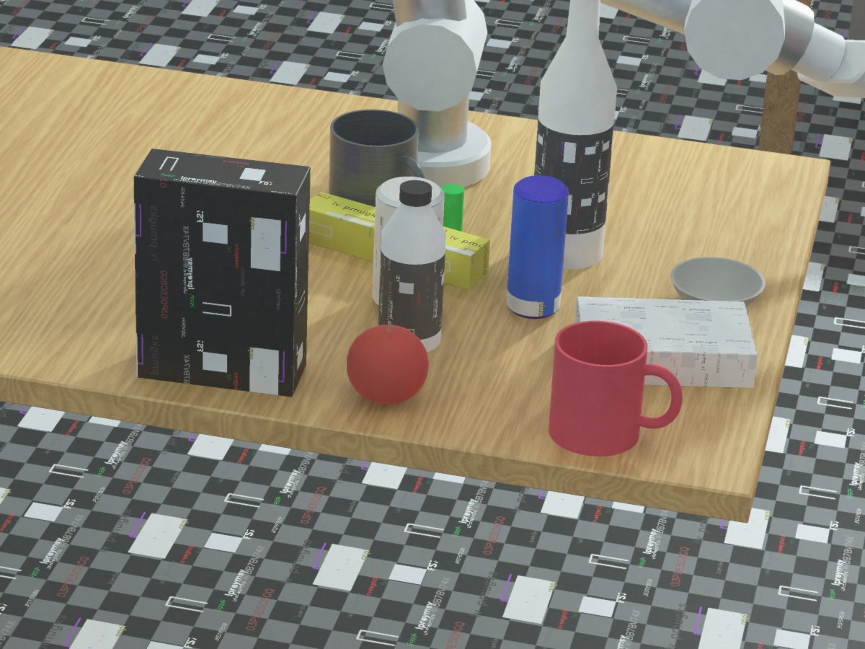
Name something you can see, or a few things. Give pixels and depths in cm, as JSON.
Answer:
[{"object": "box", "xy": [685, 337], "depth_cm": 242.0}, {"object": "can", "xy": [537, 246], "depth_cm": 247.1}]

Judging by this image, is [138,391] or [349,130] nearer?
[138,391]

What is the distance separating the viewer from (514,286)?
2.503 metres

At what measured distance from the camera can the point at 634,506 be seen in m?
3.457

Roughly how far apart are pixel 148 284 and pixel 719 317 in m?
0.546

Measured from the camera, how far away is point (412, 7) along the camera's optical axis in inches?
105.28

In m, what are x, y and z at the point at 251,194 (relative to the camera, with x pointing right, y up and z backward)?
(-0.159, 0.115, -2.271)

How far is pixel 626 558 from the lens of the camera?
3348 mm

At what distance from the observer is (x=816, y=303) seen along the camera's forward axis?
3976 millimetres

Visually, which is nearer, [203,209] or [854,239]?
[203,209]

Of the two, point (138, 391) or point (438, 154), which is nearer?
point (138, 391)

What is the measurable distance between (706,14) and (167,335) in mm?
630

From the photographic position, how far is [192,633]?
3.166 meters

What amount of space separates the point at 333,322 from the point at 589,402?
12.89 inches

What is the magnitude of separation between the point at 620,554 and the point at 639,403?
108.4cm

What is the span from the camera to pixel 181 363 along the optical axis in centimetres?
236.8

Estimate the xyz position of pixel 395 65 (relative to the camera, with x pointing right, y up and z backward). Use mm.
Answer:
(-39, 270, -2690)

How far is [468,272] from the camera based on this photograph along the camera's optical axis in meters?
2.551
